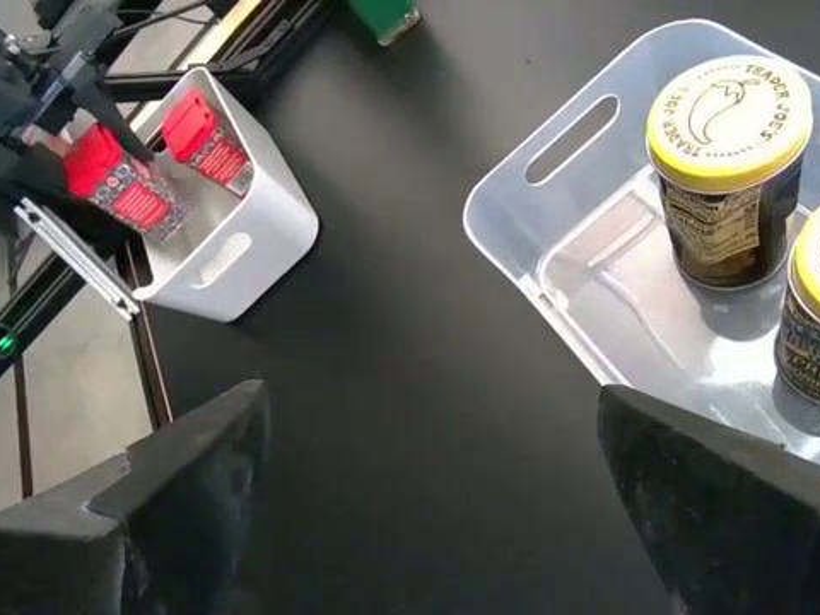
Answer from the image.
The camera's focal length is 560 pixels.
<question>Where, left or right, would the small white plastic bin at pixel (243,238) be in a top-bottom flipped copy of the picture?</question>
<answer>left</answer>
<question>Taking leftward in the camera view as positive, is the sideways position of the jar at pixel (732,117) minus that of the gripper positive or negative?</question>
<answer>negative</answer>
